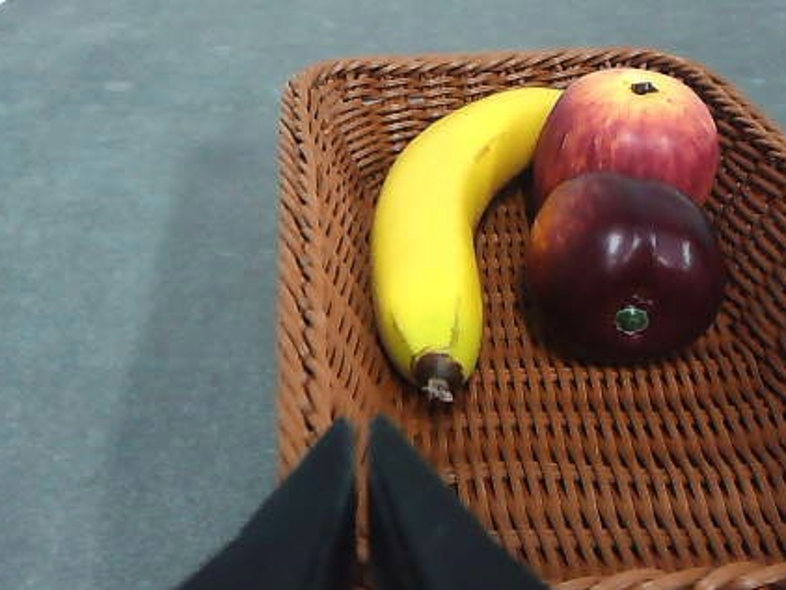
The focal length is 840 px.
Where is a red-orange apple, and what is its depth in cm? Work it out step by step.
Location: (626, 131)
Edges: (541, 135), (718, 135)
Span in pixels = 718 - 541 = 177 px
Real span ≈ 6.6 cm
Distance = focal length · real span / span in pixels = 840 · 6.6 / 177 = 31.3 cm
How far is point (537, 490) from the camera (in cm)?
25.2
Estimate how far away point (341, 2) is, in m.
0.673
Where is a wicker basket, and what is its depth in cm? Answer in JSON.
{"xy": [313, 276], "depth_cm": 24.6}
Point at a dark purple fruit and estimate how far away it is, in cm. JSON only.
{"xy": [626, 267], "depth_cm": 27.0}
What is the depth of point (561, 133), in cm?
33.4
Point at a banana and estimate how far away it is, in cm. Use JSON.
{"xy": [434, 227], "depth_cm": 29.9}
